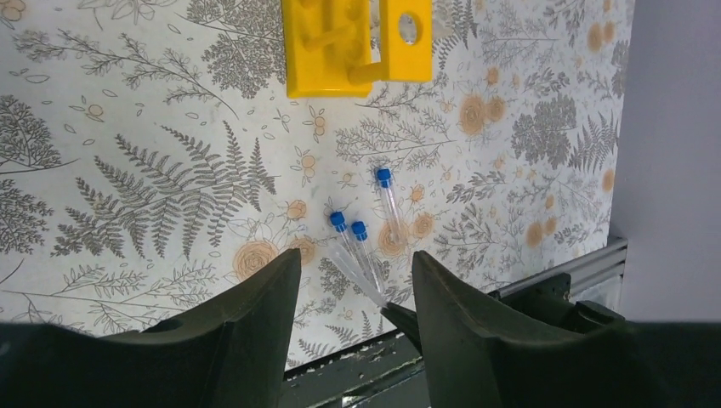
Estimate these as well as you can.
<question>Distance of the surface at (x=287, y=183) relative to the surface at (x=673, y=336)?</question>
<answer>Roughly 302 mm in a straight line.</answer>
<question>Distance of the surface at (x=323, y=59) relative to the surface at (x=403, y=365)?</question>
<answer>Roughly 346 mm in a straight line.</answer>
<question>Distance of the surface at (x=408, y=23) relative to the surface at (x=175, y=91)?</question>
<answer>Roughly 174 mm in a straight line.</answer>
<question>Distance of the surface at (x=287, y=183) from the lens?</question>
<answer>Roughly 319 mm.</answer>
<question>How far is the surface at (x=403, y=365) from where the picture was taken?</question>
<answer>432 mm from the camera.</answer>
<question>Which one is less deep in the scene, the surface at (x=323, y=59) or the surface at (x=673, y=336)?</question>
<answer>Closer: the surface at (x=673, y=336)</answer>
